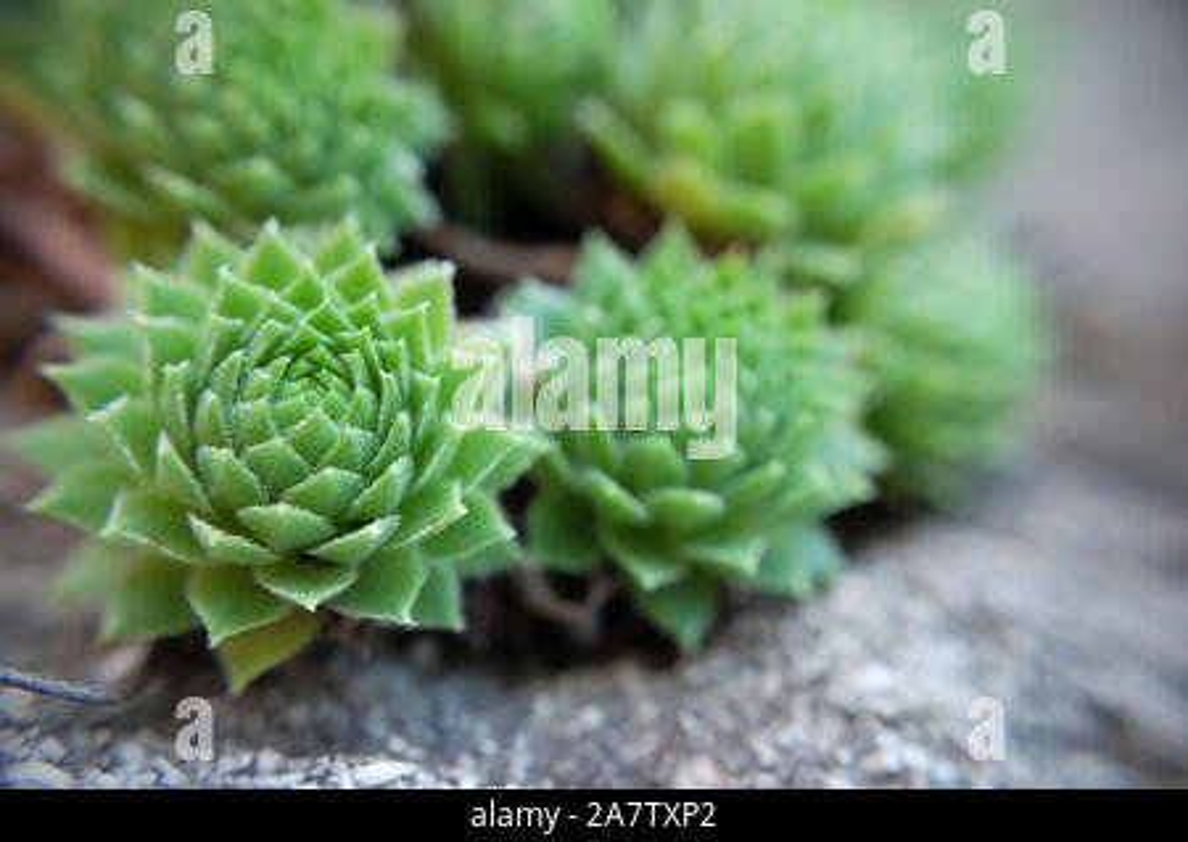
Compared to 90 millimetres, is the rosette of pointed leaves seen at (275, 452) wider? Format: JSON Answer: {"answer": false}
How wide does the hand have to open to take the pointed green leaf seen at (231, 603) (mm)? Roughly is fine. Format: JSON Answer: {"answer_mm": 10}
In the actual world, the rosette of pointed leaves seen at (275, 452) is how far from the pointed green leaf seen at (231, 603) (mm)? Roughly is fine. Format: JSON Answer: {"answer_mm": 18}
